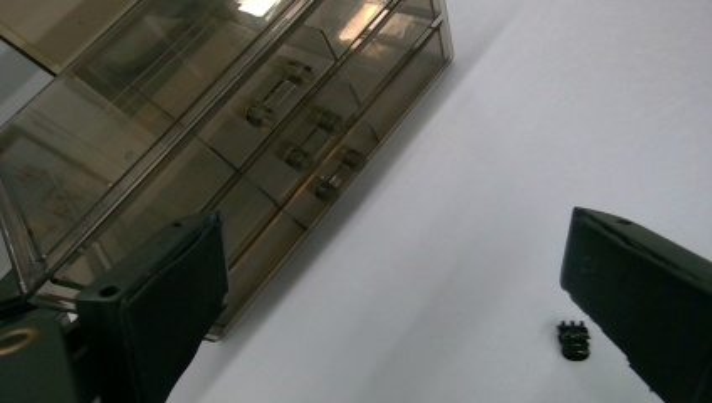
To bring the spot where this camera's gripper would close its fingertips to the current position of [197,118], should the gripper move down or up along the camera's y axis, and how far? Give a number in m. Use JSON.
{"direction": "up", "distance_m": 0.038}

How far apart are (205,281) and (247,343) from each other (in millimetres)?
141

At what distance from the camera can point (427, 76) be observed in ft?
0.77

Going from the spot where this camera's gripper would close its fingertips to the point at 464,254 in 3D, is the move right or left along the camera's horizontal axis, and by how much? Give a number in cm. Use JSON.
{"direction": "right", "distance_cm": 4.5}

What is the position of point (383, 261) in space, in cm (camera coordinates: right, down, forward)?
(1.6, 3.3, 19.9)

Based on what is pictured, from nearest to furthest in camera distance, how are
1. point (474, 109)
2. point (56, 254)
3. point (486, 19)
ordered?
point (56, 254), point (474, 109), point (486, 19)

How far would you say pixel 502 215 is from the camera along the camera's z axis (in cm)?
18.8

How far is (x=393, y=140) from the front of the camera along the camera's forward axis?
233 mm

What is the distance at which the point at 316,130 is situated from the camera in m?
0.19

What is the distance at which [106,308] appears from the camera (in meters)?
0.06

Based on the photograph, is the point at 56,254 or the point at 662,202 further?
the point at 662,202

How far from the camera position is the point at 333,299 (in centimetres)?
19.8

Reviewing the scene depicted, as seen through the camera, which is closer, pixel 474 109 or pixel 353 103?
pixel 353 103

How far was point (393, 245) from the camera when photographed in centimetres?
20.0

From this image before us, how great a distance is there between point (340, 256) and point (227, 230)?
6.4 cm

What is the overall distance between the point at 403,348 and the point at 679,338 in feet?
0.41

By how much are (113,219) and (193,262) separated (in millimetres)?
82

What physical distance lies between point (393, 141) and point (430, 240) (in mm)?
72

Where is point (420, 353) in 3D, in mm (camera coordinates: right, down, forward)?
(31, 72, 171)

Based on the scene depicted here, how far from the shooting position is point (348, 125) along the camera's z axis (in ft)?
0.66

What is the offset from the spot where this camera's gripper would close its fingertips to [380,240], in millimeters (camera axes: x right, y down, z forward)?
(4, 16, 92)

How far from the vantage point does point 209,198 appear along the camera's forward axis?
161mm

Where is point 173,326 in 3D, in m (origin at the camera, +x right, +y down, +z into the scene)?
(-0.034, 0.024, 0.068)

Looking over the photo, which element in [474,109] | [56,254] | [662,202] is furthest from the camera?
[474,109]

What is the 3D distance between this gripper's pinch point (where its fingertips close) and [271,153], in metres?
0.09

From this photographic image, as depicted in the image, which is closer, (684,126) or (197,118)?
(197,118)

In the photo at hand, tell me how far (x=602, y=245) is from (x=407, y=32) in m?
0.16
